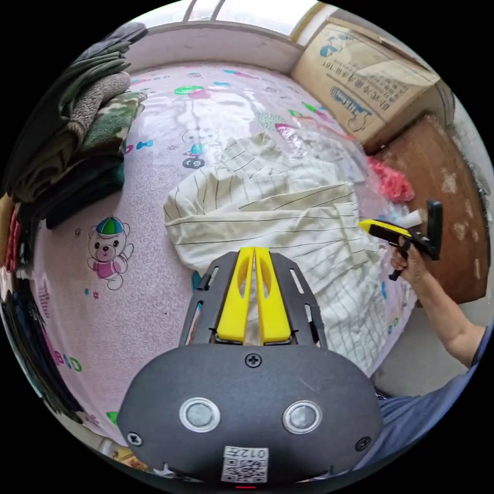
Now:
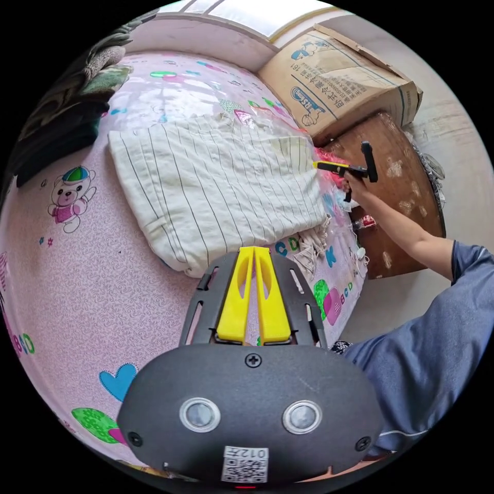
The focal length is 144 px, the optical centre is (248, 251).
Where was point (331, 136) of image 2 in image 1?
[382, 142]
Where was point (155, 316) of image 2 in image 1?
hidden
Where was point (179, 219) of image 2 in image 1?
hidden
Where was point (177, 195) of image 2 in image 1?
hidden
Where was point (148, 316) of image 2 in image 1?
hidden
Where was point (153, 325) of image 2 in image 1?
hidden
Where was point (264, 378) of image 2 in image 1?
on the gripper
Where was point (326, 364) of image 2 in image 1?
on the gripper
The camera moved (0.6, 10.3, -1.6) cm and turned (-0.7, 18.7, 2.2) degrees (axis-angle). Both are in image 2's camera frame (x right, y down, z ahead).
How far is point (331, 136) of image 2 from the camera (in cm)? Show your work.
Same point in image 1: (382, 142)
Lens distortion: too large to triangulate
Depth: about 64.9 cm
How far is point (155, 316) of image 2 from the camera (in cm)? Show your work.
Same point in image 1: hidden, so can't triangulate
Depth: about 17.2 cm
